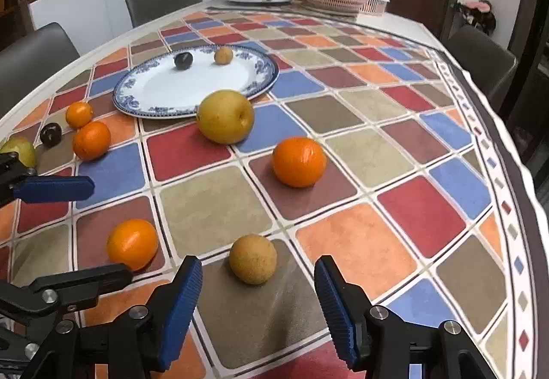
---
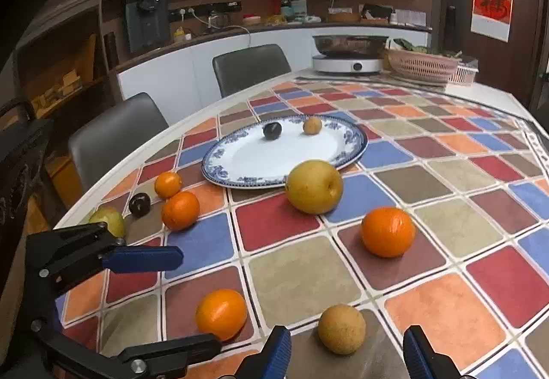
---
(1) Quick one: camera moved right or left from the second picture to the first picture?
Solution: Right.
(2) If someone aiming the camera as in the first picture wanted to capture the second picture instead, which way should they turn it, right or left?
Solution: Left.
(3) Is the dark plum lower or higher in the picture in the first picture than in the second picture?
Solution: Higher.
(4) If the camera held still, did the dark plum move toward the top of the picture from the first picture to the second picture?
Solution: No.
